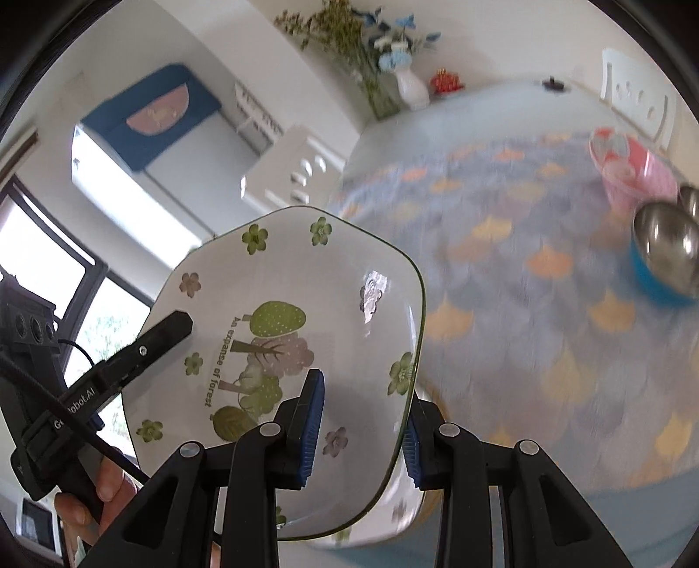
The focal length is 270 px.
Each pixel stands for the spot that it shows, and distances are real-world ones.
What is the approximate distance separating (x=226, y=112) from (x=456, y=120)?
3.226 feet

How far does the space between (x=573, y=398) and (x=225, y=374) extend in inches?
10.89

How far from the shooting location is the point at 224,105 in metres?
0.832

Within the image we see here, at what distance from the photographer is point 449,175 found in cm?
41.0

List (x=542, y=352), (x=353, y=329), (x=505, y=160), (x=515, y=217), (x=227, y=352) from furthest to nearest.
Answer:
1. (x=505, y=160)
2. (x=515, y=217)
3. (x=542, y=352)
4. (x=227, y=352)
5. (x=353, y=329)

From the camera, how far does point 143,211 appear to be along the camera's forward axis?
0.762 m

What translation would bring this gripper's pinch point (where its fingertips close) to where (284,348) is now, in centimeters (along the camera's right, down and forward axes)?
(-4.0, -1.4, 2.2)

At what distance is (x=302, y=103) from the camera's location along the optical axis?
2.240ft

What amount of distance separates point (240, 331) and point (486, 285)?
25.1 cm

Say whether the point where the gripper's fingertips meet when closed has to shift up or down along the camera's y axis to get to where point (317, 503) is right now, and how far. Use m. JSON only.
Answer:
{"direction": "down", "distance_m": 0.047}

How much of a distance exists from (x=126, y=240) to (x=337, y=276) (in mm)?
1458

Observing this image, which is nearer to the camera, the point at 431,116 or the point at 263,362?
the point at 263,362

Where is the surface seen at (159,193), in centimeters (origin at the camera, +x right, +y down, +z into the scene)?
(-68.6, -41.7, 70.9)

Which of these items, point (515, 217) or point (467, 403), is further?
point (515, 217)

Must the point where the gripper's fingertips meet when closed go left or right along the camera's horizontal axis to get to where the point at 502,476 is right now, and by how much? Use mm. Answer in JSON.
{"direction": "right", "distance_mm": 46}

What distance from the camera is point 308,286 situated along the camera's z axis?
0.531ft

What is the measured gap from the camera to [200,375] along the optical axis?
6.08 inches

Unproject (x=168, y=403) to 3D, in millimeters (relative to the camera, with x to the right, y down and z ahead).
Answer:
(-122, 62, 141)

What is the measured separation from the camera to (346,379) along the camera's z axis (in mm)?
129

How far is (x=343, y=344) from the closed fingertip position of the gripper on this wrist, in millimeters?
22

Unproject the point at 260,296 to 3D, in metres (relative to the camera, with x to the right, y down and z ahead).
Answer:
(-0.060, -0.009, 0.170)

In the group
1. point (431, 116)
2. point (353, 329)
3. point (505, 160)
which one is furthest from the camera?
point (431, 116)

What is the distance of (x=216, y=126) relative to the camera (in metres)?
0.859

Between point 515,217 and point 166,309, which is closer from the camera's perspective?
point 166,309

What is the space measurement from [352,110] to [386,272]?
883mm

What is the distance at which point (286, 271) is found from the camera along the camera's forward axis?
0.557 feet

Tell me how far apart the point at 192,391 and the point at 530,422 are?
26.5 cm
